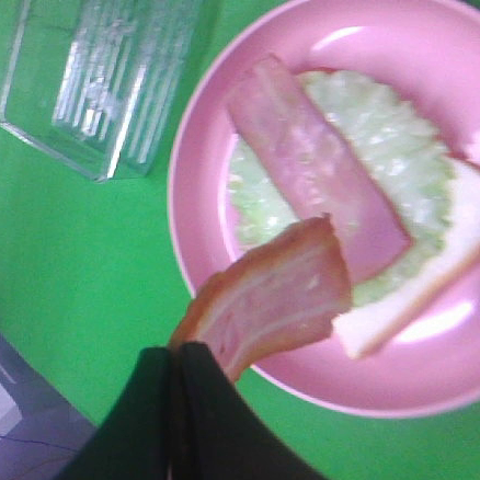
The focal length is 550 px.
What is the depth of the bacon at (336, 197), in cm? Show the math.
True span ≈ 12.7 cm
Endpoints: (244, 74), (387, 265)
Span in pixels = √((387 − 244)² + (265 − 74)²) = 239 px
Distance = focal length × true span / span in pixels = 550 × 12.7 / 239 = 29.2 cm
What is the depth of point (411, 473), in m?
0.28
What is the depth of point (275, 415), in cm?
33.4
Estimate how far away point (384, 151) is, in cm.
26.2
